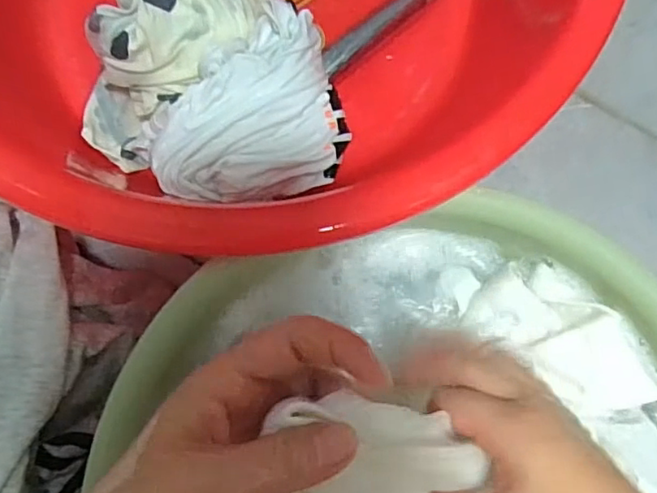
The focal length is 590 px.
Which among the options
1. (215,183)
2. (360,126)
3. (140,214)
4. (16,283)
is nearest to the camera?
(140,214)

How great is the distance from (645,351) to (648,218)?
0.569ft

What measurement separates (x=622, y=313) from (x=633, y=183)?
0.615 ft

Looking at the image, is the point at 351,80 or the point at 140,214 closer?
the point at 140,214

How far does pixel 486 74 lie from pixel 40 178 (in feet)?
1.170

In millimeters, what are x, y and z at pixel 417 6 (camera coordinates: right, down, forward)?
(75, -203, 497)

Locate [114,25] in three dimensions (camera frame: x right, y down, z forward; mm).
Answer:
(-144, -149, 394)

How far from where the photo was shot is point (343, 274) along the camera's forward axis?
38.7 cm

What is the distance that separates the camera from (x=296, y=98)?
408 mm

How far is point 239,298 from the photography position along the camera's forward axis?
37.0 centimetres

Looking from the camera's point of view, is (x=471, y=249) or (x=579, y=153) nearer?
(x=471, y=249)

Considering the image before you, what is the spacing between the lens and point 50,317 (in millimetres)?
366

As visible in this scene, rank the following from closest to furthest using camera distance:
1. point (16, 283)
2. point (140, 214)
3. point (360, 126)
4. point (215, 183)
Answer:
1. point (140, 214)
2. point (16, 283)
3. point (215, 183)
4. point (360, 126)

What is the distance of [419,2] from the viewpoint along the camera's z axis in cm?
49.5

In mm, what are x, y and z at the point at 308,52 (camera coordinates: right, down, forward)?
(-14, -136, 411)

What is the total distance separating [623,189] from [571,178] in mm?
48

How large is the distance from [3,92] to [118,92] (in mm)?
98

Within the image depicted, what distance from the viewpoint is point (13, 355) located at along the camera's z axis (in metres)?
0.351

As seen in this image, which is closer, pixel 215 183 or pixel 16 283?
pixel 16 283

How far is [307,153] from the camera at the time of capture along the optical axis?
1.365 ft

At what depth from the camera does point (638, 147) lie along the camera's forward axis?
52.1cm

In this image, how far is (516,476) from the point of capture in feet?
0.854

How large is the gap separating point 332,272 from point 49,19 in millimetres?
327
